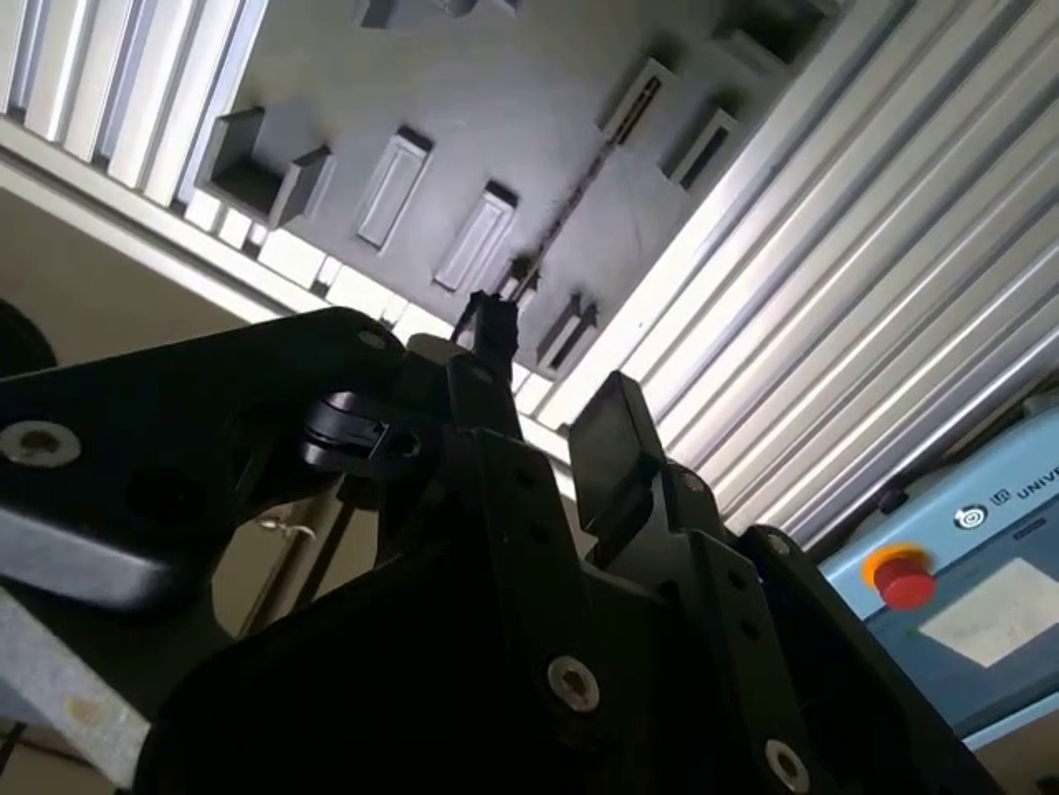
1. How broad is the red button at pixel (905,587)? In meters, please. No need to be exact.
0.03 m.
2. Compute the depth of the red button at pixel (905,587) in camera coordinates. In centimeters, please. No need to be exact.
35 cm.
